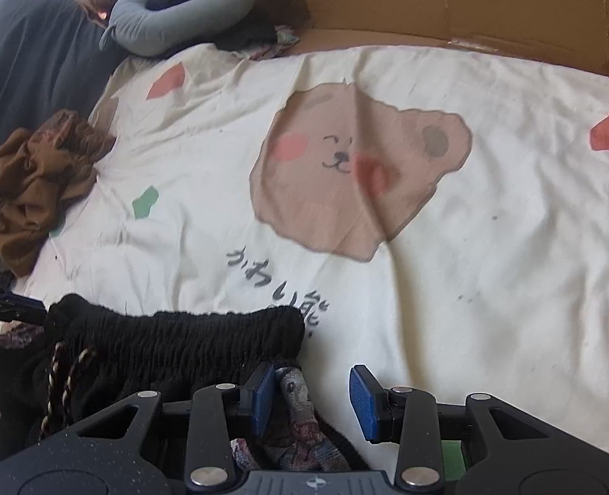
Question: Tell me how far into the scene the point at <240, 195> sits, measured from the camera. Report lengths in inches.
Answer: 12 inches from the camera.

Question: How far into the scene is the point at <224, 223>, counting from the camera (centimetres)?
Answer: 28 centimetres.

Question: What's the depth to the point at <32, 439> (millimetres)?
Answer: Roughly 182 millimetres.

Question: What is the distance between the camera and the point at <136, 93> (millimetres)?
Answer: Roughly 505 millimetres from the viewpoint.

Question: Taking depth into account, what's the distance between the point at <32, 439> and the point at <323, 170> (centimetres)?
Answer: ~31 centimetres

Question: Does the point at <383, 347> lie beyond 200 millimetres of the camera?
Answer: no

